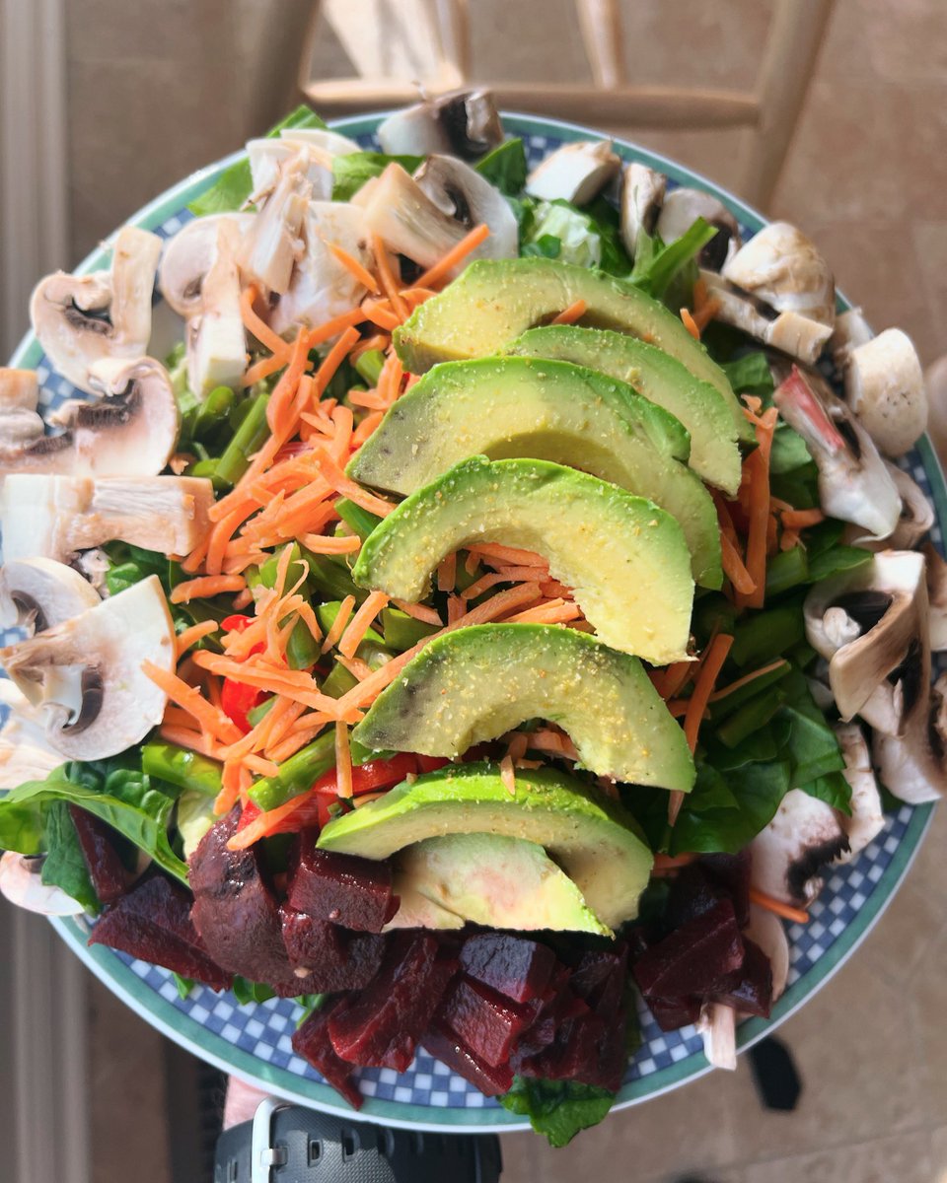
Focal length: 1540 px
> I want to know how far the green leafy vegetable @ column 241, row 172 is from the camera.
It's about 43.2 cm away.
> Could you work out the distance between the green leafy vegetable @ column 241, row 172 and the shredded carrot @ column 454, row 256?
Approximately 7.3 cm.
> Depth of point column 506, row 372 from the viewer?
Estimated at 34.4 cm.
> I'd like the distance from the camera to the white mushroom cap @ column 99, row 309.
Depth: 42.1 cm.
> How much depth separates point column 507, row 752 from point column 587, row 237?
5.6 cm, approximately.
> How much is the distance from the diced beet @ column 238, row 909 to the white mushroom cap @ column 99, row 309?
Just about 16.7 cm.
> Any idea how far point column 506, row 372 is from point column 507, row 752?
About 8.8 cm.
